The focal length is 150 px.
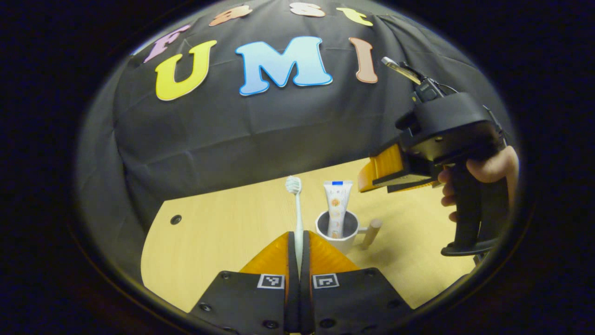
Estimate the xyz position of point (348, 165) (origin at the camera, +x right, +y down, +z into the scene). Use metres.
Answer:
(0.232, -0.019, 0.635)

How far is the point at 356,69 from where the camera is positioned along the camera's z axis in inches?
20.31

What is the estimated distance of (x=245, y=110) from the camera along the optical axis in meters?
0.532

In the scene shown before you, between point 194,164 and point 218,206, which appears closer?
point 218,206

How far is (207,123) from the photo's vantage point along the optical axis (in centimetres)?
50.9

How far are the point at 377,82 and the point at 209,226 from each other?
1012mm

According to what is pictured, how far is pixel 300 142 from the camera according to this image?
2.100 ft

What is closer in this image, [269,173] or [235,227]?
[235,227]

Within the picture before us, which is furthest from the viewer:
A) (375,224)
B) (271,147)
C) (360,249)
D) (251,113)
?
(271,147)

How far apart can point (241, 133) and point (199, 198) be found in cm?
35.6

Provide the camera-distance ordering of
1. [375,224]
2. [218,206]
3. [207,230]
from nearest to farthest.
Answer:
[375,224] < [207,230] < [218,206]

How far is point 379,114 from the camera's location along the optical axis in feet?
2.096

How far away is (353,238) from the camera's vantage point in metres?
0.228

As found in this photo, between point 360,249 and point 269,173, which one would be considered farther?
point 269,173

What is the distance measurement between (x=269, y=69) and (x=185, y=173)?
653 mm

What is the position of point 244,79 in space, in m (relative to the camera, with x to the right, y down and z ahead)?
(-0.216, -0.418, 0.470)

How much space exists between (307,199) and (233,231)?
0.255m

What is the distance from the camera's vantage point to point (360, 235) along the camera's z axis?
31.5 centimetres

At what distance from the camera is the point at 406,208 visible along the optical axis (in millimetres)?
356

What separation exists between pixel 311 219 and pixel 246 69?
68.1cm

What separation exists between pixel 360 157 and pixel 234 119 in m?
0.651

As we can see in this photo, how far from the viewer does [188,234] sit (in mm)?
326

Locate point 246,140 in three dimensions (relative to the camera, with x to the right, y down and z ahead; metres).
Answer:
(-0.215, -0.136, 0.585)
